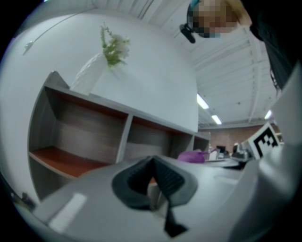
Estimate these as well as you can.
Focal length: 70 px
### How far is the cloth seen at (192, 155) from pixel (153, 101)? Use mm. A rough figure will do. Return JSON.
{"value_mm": 327}

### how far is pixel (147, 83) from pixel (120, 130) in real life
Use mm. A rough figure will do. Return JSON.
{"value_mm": 304}

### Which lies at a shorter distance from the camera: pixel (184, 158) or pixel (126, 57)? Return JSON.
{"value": "pixel (184, 158)"}

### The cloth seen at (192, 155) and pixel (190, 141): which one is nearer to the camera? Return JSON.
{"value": "cloth seen at (192, 155)"}

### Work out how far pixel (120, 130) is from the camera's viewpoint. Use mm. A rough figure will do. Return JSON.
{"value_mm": 288}

